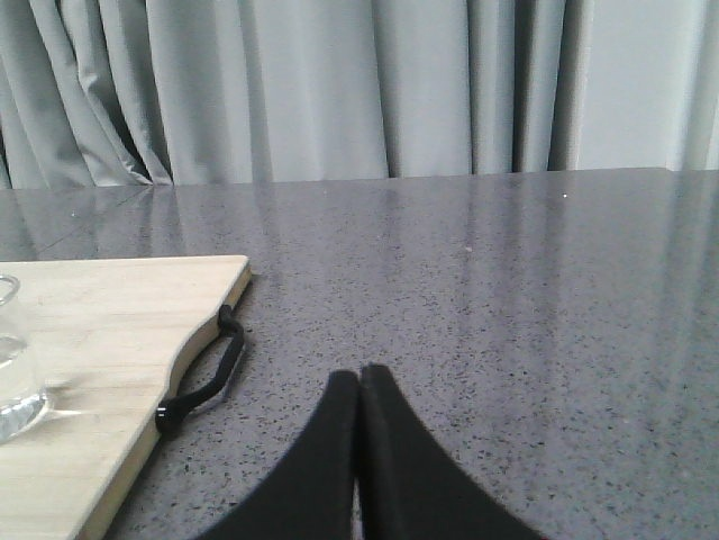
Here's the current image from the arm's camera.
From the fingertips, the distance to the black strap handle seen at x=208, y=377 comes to 211 millimeters.
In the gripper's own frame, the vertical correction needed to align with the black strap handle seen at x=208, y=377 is 98 millimeters down.
